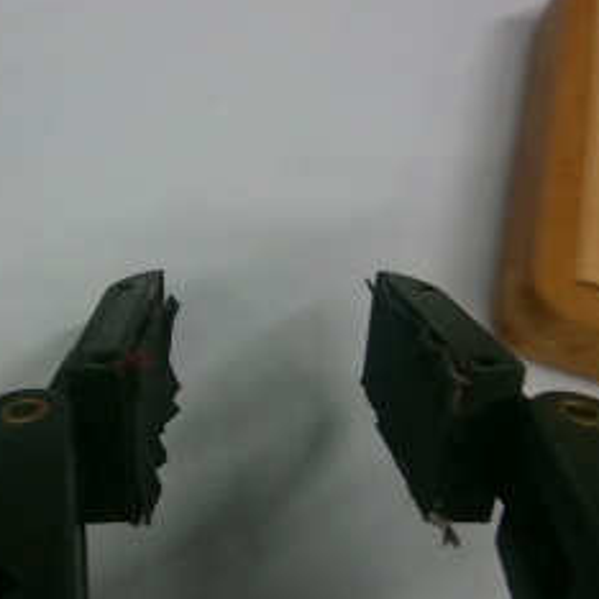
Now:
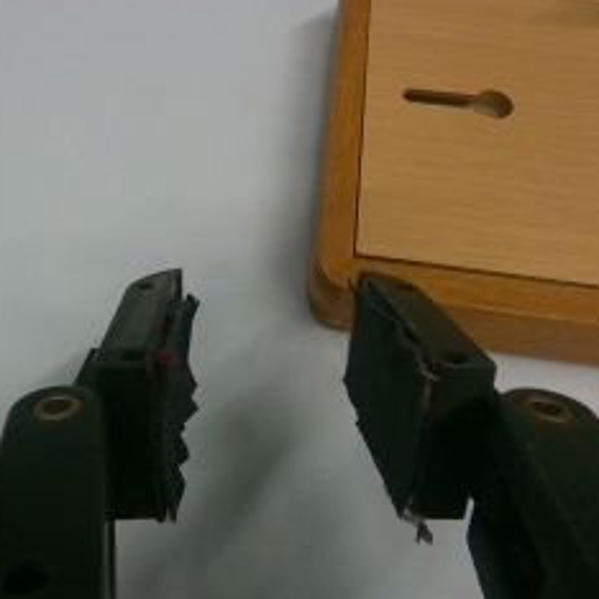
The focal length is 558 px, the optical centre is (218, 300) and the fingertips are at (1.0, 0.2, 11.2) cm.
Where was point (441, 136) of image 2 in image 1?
out of view
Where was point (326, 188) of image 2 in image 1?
[541, 200]
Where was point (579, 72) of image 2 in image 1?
out of view
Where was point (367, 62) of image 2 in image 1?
[594, 69]
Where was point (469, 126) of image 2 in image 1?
out of view
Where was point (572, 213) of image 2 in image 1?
out of view
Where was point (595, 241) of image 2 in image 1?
out of view
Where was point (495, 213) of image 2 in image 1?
out of view
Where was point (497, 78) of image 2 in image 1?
out of view
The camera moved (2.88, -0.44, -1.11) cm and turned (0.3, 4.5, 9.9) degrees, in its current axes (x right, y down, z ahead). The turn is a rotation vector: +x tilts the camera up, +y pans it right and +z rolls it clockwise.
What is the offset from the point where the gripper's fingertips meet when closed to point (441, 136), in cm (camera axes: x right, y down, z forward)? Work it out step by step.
Match in image 1: out of view, so can't triangulate
Depth: about 13.9 cm
Right of the camera = (x - centre x) * depth / focal length = (441 - 218) * 13.9 / 558 = 5.6 cm
Down from the camera = (y - centre y) * depth / focal length = (136 - 300) * 13.9 / 558 = -4.1 cm
From the fingertips = (right, down, depth) - fingertips = (5.6, -4.1, 13.9) - (1.0, 0.2, 11.2) = (4.6, -4.3, 2.7) cm
Between the fingers? no
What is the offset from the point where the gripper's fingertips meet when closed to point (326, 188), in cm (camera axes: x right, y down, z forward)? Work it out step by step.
Match in image 1: (541, 200)
Lens distortion: small
With the camera's turn undone = (541, 200) rotated by (-0.3, -4.5, -9.9) degrees = (464, 159)
Shift in x = 464 - 326 = 138 px
Pixels from centre = 464 - 218 = 246 px
Depth = (focal length * move right - pixels from centre * move ahead) / shift = (558 * 2.88 - 246 * (-1.11)) / 138 = (1607.04 - (-273.06)) / 138 = 1880.1 / 138 = 13.6 cm
Right of the camera = (x - centre x) * depth / focal length = (326 - 218) * 13.6 / 558 = 2.6 cm
Down from the camera = (y - centre y) * depth / focal length = (188 - 300) * 13.6 / 558 = -2.7 cm
From the fingertips = (right, down, depth) - fingertips = (2.6, -2.7, 13.6) - (1.0, 0.2, 11.2) = (1.6, -2.9, 2.4) cm
Between the fingers? no
